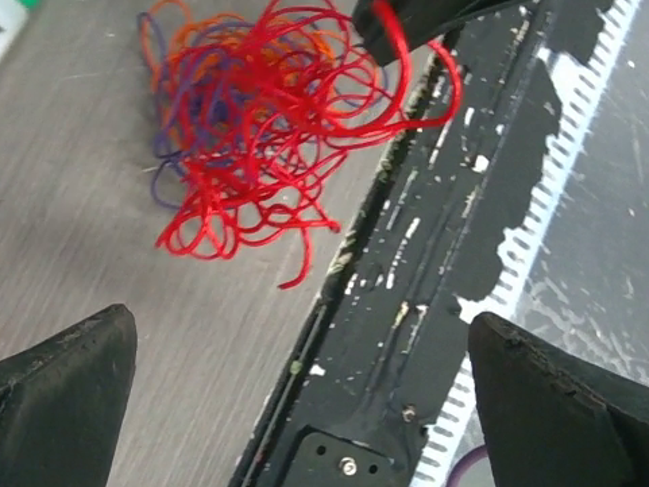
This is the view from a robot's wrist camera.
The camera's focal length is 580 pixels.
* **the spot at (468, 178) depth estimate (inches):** 15.7
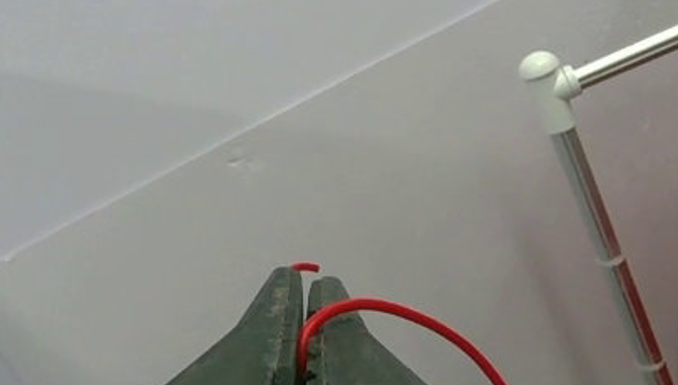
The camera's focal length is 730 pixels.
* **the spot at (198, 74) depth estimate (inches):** 27.3
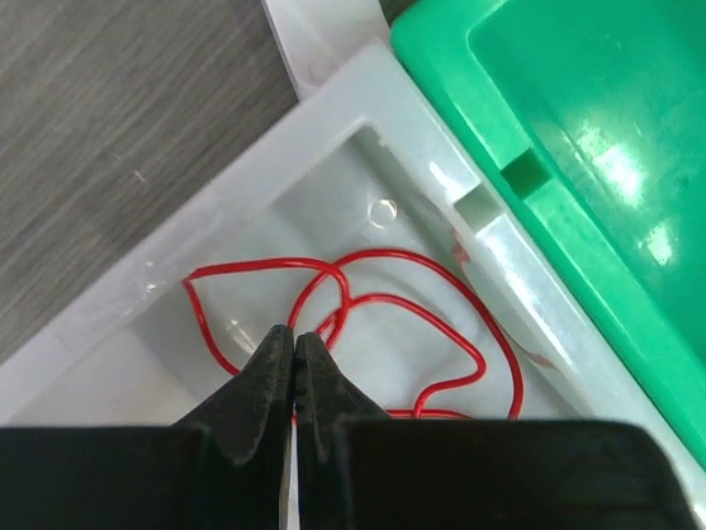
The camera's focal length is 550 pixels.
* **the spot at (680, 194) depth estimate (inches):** 7.2
